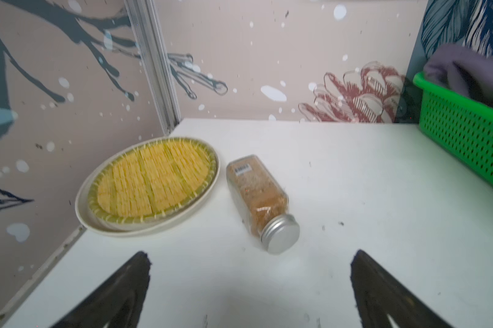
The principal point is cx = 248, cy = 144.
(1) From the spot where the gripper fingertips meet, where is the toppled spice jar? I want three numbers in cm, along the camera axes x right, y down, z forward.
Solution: (1.4, 0.8, 13.3)
